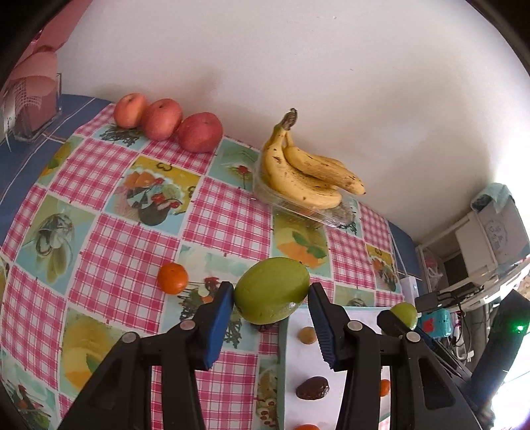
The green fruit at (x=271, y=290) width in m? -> 0.048
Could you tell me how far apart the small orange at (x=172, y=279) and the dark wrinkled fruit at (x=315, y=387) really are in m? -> 0.219
